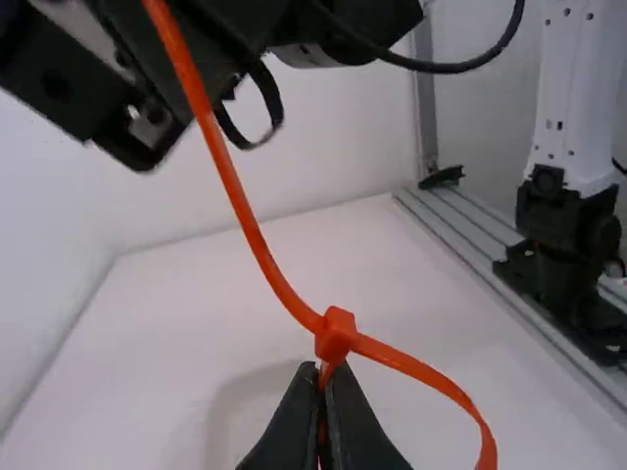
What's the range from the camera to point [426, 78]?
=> 32.2 in
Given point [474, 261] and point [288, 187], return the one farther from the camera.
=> point [288, 187]
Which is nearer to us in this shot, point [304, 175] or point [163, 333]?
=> point [163, 333]
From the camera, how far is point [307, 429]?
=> 2.4 in
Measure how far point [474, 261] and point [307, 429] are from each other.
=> 22.7 in
